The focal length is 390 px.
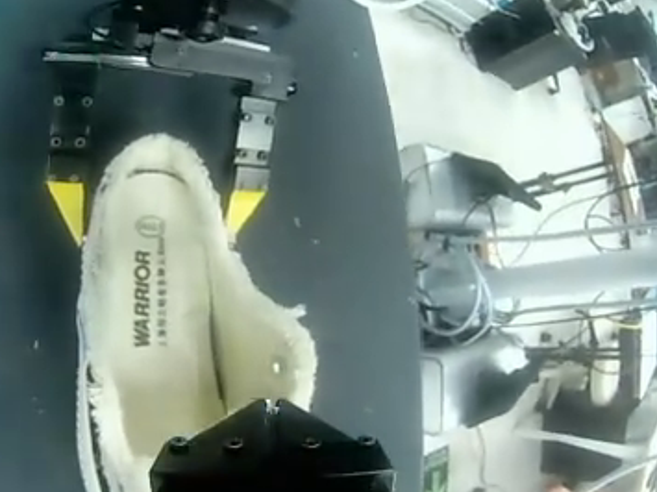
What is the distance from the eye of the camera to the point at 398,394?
316 mm

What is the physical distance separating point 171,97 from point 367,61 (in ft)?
0.858

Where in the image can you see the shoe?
(174, 328)

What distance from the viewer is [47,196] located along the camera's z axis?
8.44 inches

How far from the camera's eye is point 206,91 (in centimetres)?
30.9

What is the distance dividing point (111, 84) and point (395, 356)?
328mm

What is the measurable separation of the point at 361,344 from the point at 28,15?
0.424 m

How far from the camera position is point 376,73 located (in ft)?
1.475

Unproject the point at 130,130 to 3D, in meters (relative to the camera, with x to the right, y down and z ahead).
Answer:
(-0.147, -0.089, 0.260)

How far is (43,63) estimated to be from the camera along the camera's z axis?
0.234 meters

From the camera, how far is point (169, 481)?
0.070 meters

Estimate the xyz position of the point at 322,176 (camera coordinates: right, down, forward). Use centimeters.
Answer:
(-0.4, -6.1, 34.5)

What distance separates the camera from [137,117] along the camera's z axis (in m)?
0.267

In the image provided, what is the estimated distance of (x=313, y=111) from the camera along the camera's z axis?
367 millimetres

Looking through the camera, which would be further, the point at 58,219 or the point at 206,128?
the point at 206,128

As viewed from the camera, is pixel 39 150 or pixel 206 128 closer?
pixel 39 150

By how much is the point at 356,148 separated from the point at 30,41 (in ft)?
1.071
